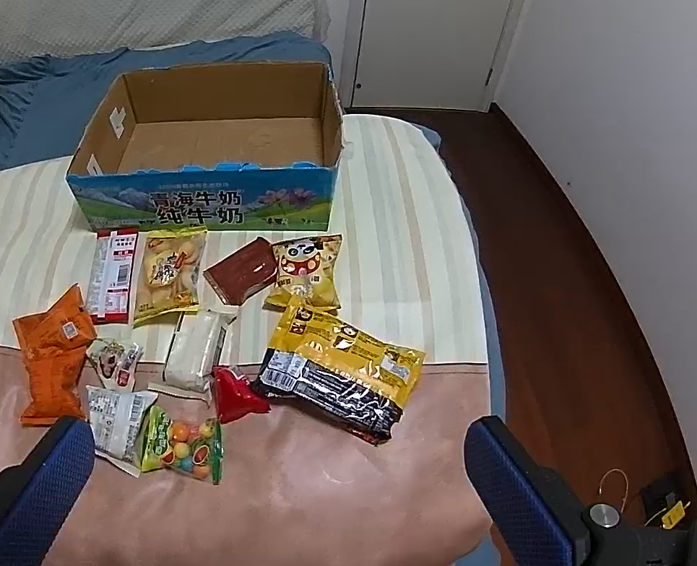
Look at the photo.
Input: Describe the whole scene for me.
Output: An open, empty-looking cardboard box with blue printed sides sits on a striped cover, with a loose group of colorful snack packets in front of it. The near part of the surface is a plain pinkish-brown, and two dark blue gripper fingers show at the bottom edges. A dark wood floor, a white wall and a pale door are visible beyond the bed.
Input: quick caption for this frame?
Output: A gripper camera looks down at assorted packaged snacks spread out in front of an open cardboard box on a bed.
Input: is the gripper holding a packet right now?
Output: No, nothing is between the fingers.
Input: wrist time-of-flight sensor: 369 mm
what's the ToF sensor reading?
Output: 369 mm
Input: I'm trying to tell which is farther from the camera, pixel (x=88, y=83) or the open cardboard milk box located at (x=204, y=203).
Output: pixel (x=88, y=83)
